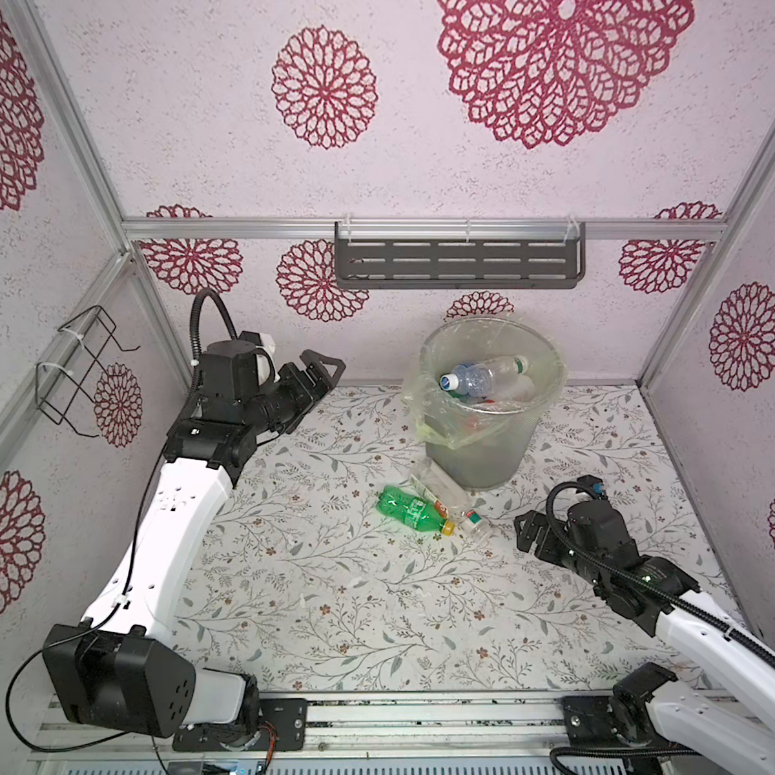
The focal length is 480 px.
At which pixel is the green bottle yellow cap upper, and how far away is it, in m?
(421, 514), 0.931 m
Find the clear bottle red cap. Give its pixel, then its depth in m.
(515, 390), 0.937 m
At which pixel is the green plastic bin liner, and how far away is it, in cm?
(442, 416), 85.8 cm
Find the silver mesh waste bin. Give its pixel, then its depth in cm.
(489, 444), 95.6 cm
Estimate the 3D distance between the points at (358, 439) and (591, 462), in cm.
53.4
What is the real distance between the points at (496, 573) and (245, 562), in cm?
48.4
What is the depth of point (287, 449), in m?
1.106
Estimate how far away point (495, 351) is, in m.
1.002
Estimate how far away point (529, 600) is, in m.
0.883
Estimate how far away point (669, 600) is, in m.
0.542
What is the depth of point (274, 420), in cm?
63.5
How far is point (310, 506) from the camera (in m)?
1.011
